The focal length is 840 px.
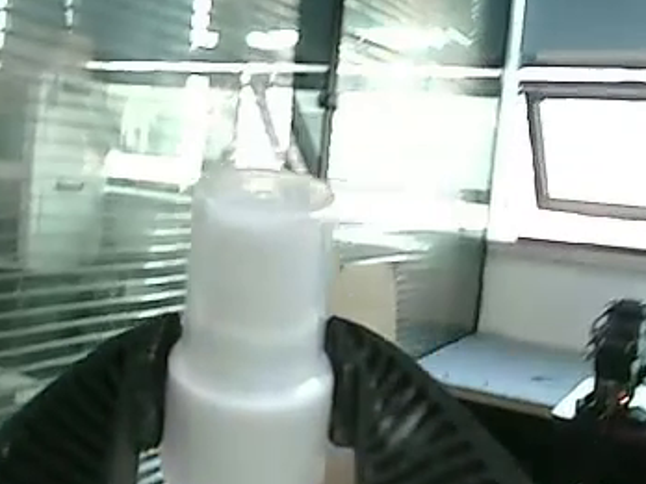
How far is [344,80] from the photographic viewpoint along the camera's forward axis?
4.213ft

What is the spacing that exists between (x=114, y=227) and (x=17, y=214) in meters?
0.13

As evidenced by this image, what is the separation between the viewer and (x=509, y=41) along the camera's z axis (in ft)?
6.22

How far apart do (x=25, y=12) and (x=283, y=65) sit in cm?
43.8

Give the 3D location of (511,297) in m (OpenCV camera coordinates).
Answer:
(0.421, 0.124, 1.956)

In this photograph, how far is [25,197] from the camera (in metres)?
0.77

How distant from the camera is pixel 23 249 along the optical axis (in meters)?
0.78

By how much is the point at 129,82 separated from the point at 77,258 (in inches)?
7.73

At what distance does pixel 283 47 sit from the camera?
1123 millimetres

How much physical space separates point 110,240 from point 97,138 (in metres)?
0.11

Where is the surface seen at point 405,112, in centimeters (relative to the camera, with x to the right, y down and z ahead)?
(14.3, -22.7, 147.9)

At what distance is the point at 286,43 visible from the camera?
1131 millimetres

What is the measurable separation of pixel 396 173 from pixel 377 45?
23.1 cm

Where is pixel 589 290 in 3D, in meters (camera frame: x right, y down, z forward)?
(0.566, 0.102, 1.879)

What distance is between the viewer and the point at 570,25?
1.87 meters

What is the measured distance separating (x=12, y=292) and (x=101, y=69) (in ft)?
0.80

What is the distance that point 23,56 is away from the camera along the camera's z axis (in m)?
0.75

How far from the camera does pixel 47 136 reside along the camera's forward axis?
2.589 feet
